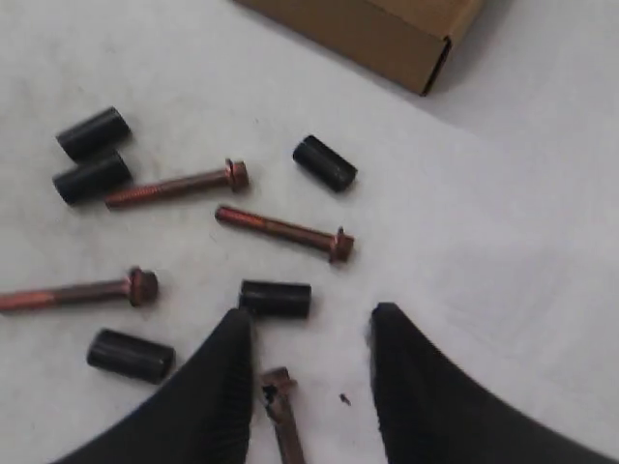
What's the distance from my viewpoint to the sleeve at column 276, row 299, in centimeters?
It's roughly 21.8 centimeters from the lens.
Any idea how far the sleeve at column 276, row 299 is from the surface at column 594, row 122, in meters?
That's roughly 0.216 meters.
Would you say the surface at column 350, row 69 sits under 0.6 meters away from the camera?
yep
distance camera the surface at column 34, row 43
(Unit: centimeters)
Approximately 27.0 centimeters.
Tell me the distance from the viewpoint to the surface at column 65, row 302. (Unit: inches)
Roughly 8.5 inches from the viewpoint.
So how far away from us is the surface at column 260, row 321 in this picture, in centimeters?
Close to 22.7 centimeters.
